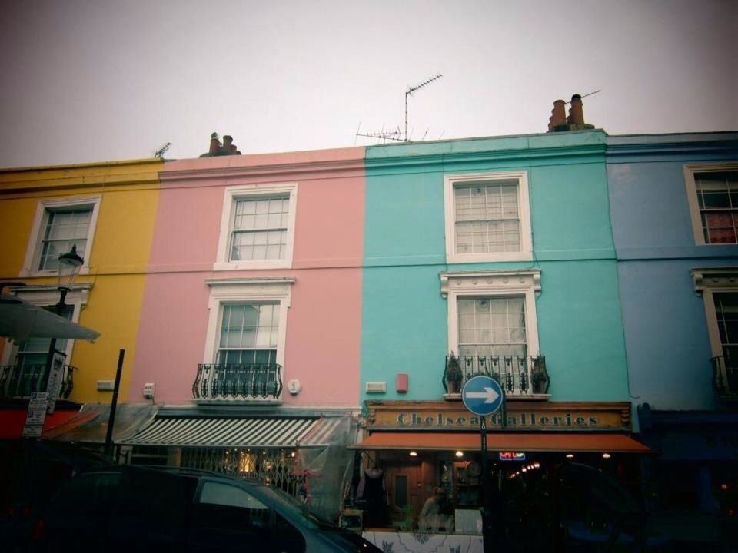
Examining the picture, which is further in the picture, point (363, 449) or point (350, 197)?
point (350, 197)

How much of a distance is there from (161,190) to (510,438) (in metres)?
9.89

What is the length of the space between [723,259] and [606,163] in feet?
9.87

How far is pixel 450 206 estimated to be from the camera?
473 inches

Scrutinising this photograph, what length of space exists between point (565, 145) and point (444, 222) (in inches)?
124

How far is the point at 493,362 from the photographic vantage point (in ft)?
34.5

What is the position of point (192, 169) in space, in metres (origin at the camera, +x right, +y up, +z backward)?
(-4.31, 2.62, -13.23)

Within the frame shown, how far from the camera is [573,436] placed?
9.61 meters

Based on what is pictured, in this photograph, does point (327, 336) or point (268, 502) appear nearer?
point (268, 502)

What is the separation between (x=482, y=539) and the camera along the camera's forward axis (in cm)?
752

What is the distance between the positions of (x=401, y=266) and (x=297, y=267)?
231 centimetres

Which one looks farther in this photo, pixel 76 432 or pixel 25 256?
pixel 25 256

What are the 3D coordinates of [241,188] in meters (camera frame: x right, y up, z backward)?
(-3.08, 2.12, -13.05)

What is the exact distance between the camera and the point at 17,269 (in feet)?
42.8

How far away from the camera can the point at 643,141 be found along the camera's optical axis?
11.6m

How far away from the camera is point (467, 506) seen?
10.0 m

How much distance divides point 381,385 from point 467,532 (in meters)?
3.49

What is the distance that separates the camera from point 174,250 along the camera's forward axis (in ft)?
41.8

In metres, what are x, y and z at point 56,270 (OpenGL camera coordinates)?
(-7.46, 0.14, -12.94)

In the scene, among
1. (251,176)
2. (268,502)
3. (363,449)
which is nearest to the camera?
(268,502)

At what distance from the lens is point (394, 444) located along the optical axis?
9.49 m

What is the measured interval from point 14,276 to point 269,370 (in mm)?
6870

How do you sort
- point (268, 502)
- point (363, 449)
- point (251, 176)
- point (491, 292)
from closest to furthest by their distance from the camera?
point (268, 502)
point (363, 449)
point (491, 292)
point (251, 176)
